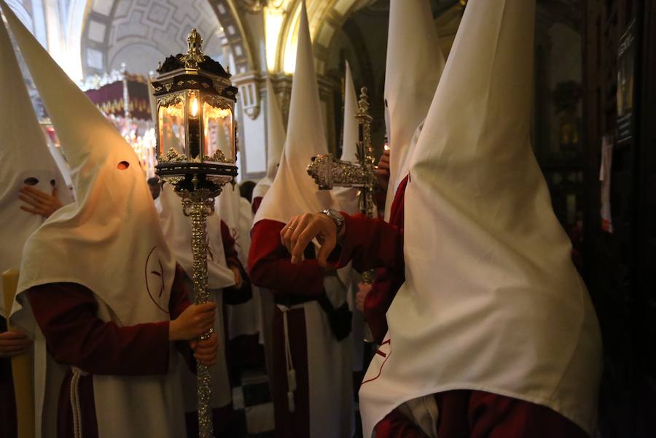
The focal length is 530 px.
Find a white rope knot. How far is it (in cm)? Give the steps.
Position in the image: (289, 363)
Endpoints: (284, 307), (292, 412)
Size in pixels = sqrt((292 - 284)**2 + (412 - 307)**2) = 105 px
Actual size ~ 38.3 cm
Depth = focal length * actual size / size in pixels = 530 * 38.3 / 105 = 193.3 cm
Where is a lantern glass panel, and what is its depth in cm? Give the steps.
Position in the image: (218, 131)
Endpoints: (211, 105), (226, 158)
Size in pixels = sqrt((226 - 211)**2 + (158 - 105)**2) = 55 px
Actual size ~ 14.2 cm
Depth = focal length * actual size / size in pixels = 530 * 14.2 / 55 = 136.8 cm
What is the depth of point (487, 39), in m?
0.98
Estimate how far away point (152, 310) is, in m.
1.47
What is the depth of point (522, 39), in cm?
99.4
